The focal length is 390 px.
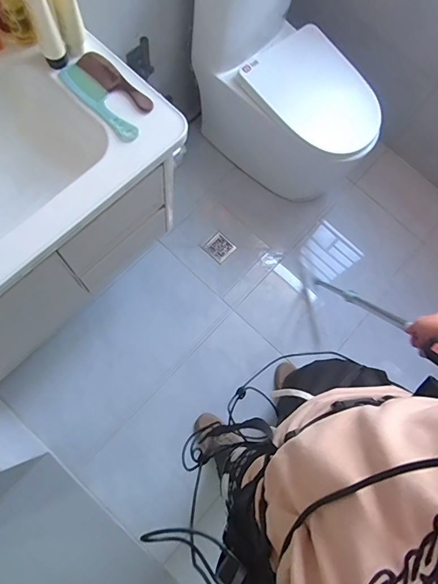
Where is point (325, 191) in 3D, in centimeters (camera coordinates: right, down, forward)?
(46.3, -43.8, 170.7)

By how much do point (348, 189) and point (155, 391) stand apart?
121.1 cm

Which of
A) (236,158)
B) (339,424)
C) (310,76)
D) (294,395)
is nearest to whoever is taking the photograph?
(339,424)

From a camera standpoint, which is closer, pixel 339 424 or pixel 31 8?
pixel 339 424

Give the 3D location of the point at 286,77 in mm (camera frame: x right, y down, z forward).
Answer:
(266, -846, 1541)

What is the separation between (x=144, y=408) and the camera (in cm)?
152.6

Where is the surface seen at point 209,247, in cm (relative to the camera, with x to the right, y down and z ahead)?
(-4.1, -18.4, 162.3)

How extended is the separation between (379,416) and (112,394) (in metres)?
1.27

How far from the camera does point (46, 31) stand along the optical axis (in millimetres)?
730

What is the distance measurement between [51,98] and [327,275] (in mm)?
1117

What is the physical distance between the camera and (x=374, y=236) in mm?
1782

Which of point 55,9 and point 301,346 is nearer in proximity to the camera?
point 55,9

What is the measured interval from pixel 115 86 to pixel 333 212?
120.3 centimetres

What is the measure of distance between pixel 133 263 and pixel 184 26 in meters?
0.86

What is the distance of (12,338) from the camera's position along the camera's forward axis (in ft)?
4.62

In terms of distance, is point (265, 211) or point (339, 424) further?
point (265, 211)

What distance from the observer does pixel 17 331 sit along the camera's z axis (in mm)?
1417

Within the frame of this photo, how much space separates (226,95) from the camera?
1429mm

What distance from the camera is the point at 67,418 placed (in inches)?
55.66

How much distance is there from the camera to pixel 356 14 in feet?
5.12

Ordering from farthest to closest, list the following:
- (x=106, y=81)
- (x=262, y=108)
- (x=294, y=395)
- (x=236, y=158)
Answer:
(x=236, y=158) > (x=262, y=108) > (x=106, y=81) > (x=294, y=395)

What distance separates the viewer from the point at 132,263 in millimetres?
1563

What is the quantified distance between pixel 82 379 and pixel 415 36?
5.994ft
